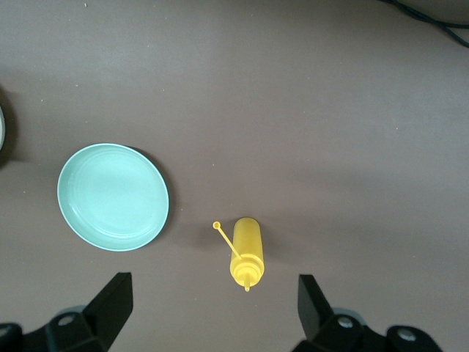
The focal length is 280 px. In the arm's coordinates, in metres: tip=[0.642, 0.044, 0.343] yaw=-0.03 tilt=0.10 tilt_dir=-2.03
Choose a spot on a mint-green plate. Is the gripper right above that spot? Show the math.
Mint-green plate: at (113, 196)
Spot straight below the gripper: (236, 171)
Error right in the image: about -0.225 m
Error up in the image: about -0.045 m
Image right, in the arm's axes = (cos(yaw), sin(yaw)) = (cos(-0.03), sin(-0.03)) = (1.000, -0.030)
Image up, in the arm's axes = (-sin(yaw), cos(yaw)) = (0.030, 1.000)
Move = error right * image right + error up * image up = -0.225 * (1.000, -0.030) + (-0.045) * (0.030, 1.000) = (-0.226, -0.038) m
New position = tip + move = (0.642, 0.044) + (-0.226, -0.038) = (0.416, 0.006) m
Distance to move = sqrt((-0.226)^2 + (-0.038)^2) = 0.229 m
Lined up (within 0.02 m)? 0.229 >= 0.02, so no
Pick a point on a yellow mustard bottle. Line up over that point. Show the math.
Yellow mustard bottle: at (245, 251)
Spot straight below the gripper: (236, 171)
Error right in the image: about 0.015 m
Error up in the image: about -0.094 m
Image right, in the arm's axes = (cos(yaw), sin(yaw)) = (cos(-0.03), sin(-0.03)) = (1.000, -0.030)
Image up, in the arm's axes = (-sin(yaw), cos(yaw)) = (0.030, 1.000)
Move = error right * image right + error up * image up = 0.015 * (1.000, -0.030) + (-0.094) * (0.030, 1.000) = (0.012, -0.094) m
New position = tip + move = (0.642, 0.044) + (0.012, -0.094) = (0.654, -0.050) m
Distance to move = sqrt(0.012^2 + (-0.094)^2) = 0.095 m
Lined up before the move (within 0.02 m)? 0.095 >= 0.02, so no
